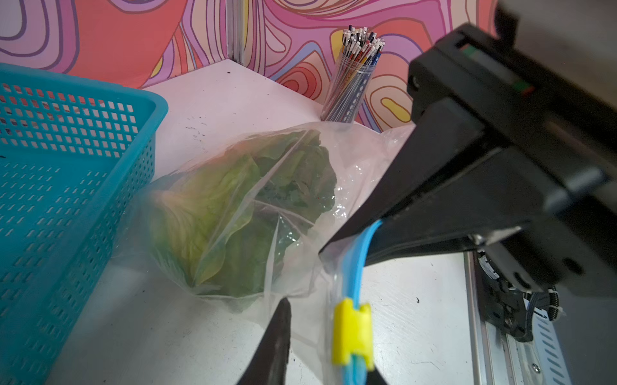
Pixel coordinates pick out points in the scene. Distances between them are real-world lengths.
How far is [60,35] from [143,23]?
14.0 cm

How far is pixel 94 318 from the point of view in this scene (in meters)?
0.21

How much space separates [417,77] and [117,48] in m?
0.57

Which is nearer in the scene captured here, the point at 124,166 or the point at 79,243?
the point at 79,243

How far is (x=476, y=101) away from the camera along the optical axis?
8.3 centimetres

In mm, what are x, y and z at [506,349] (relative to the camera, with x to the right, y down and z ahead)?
(272, 208, 297)

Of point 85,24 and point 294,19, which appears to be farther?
point 294,19

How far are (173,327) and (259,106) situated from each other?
44.0 centimetres

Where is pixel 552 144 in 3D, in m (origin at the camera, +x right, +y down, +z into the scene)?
(0.077, -0.013, 0.068)

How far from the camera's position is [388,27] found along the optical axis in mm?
493

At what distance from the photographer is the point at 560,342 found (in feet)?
1.05

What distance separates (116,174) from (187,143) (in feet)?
0.68

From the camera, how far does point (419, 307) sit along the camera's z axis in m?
0.30

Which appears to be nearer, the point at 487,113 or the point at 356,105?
the point at 487,113

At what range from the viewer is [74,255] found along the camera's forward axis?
151mm

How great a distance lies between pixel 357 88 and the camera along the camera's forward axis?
0.47m

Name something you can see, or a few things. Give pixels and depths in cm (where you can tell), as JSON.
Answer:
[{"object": "worktop", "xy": [133, 327], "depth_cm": 21.6}, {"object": "green cabbages", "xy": [240, 213]}, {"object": "blue basket", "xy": [67, 186], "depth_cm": 28.8}, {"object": "bag", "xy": [353, 174]}]

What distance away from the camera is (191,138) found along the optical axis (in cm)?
40.1
